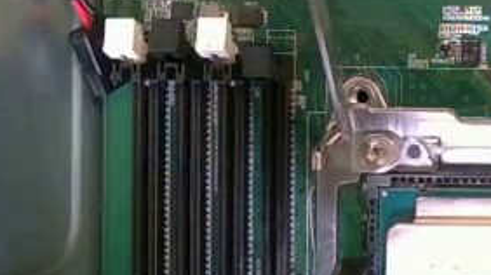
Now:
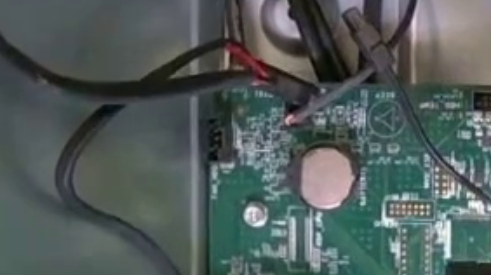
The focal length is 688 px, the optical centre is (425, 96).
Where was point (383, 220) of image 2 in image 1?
out of view
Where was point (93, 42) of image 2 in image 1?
out of view
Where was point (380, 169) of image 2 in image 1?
out of view
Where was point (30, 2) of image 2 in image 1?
out of view
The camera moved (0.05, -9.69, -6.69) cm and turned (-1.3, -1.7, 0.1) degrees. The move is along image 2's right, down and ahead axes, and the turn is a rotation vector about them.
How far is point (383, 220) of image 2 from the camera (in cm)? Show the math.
In image 1: out of view, so can't triangulate
Depth ≈ 23.0 cm
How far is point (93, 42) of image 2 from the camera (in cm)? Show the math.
In image 1: out of view, so can't triangulate
Depth ≈ 16.8 cm
